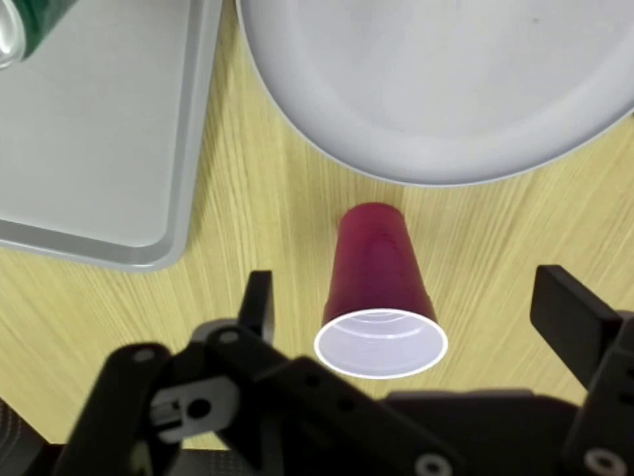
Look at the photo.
[INFO] distance the magenta cup @ (377,265) to the light grey plate @ (447,106): 0.119 metres.
[INFO] distance from camera to the light grey plate @ (447,106): 0.328 metres.
[INFO] point (470,172) → point (168,439) length: 0.312 metres.
[INFO] nearest to cam (point (168,439)|point (366,241)): Point (168,439).
[INFO] shallower of point (187,102) and point (397,225): Point (187,102).
[INFO] the magenta cup @ (377,265) distance from lens: 0.345 metres.
[INFO] distance from point (187,102) to point (51,141): 0.119 metres.
